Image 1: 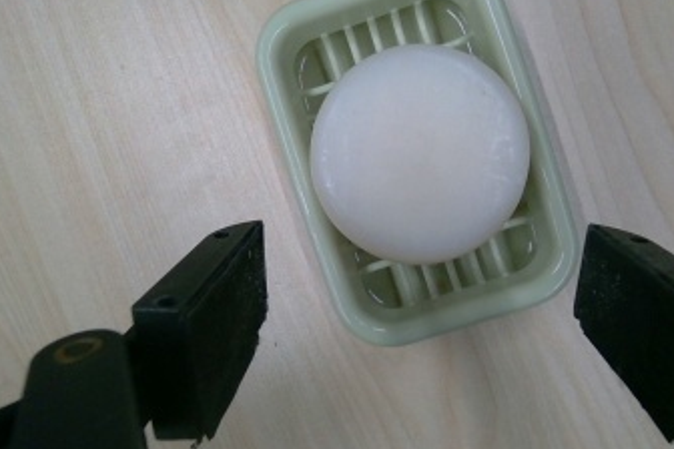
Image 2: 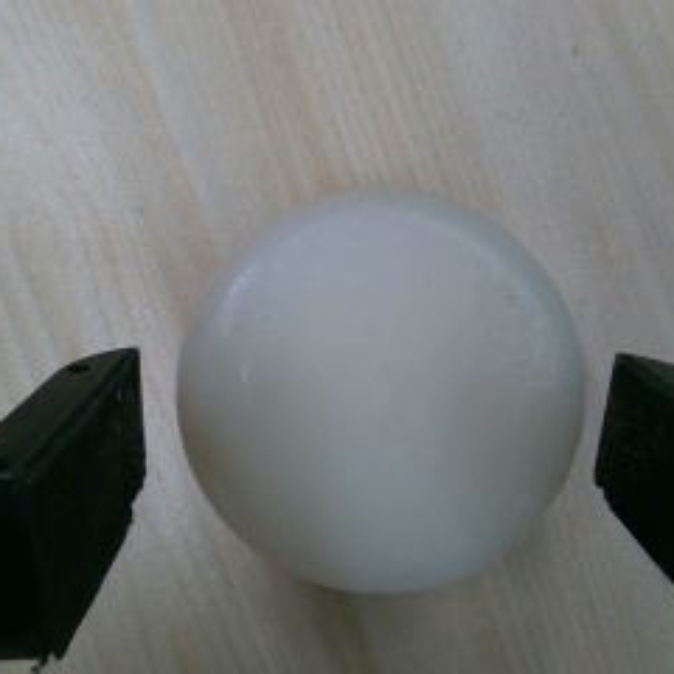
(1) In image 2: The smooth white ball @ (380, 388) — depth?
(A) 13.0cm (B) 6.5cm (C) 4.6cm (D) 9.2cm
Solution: (D)
